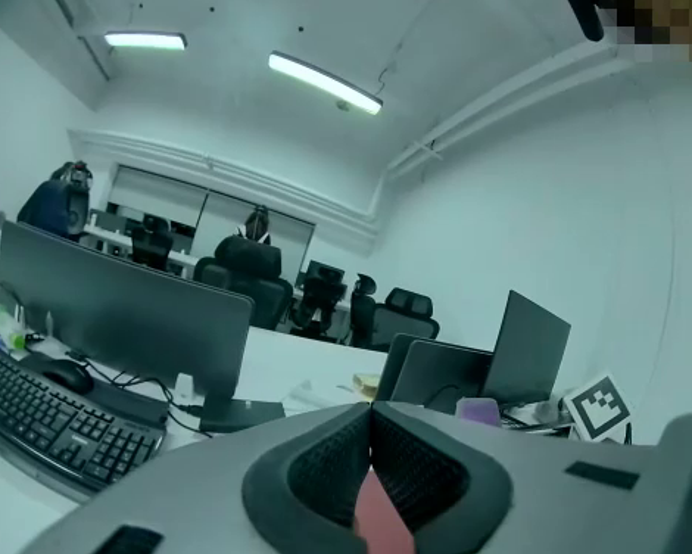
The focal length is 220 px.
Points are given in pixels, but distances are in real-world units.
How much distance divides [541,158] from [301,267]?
10.827 feet

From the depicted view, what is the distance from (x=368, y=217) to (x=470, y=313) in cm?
206.6

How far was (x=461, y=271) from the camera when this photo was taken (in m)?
1.779

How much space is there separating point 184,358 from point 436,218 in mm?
2495

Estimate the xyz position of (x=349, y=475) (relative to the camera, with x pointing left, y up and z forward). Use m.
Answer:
(0.000, -0.087, 0.077)

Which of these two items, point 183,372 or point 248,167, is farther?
point 248,167

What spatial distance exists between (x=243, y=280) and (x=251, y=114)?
305.0cm

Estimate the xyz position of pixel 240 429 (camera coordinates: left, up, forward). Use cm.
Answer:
(21.6, -29.7, 36.9)

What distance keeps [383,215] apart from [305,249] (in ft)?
4.511

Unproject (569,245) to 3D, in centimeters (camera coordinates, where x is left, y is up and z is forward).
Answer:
(-132.1, 21.9, 96.0)

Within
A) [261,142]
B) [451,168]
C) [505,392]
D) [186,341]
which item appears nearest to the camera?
[186,341]

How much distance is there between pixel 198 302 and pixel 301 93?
3.297 meters

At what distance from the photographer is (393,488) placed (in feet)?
0.245

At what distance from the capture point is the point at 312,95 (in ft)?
8.305

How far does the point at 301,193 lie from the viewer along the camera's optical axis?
9.706 feet

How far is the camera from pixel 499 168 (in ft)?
5.356

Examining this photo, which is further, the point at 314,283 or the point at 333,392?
the point at 314,283

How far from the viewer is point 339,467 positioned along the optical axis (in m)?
0.072

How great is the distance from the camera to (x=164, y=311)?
0.394 meters

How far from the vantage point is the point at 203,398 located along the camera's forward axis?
42.0 cm

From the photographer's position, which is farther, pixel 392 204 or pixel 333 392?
pixel 392 204

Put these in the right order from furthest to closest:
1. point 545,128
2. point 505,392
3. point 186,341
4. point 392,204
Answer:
point 392,204
point 545,128
point 505,392
point 186,341

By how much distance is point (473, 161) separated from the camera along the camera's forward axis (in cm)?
198.9
